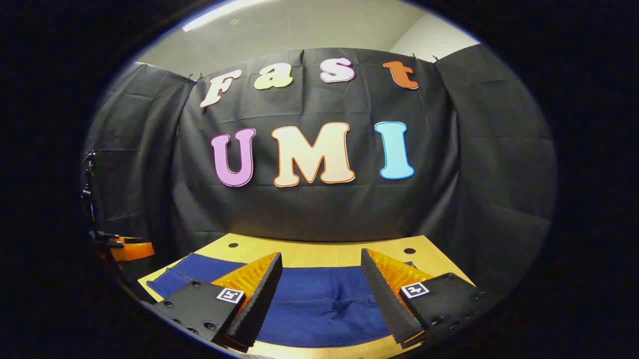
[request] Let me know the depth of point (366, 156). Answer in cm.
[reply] Around 65.2 centimetres
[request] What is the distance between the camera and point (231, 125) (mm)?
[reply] Around 677 millimetres
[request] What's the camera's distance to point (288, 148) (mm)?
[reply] Around 663 millimetres
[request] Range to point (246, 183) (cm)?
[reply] Around 69.1 centimetres
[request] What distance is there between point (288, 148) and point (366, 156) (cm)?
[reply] Around 33.5 centimetres
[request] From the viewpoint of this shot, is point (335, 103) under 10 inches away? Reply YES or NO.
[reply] NO
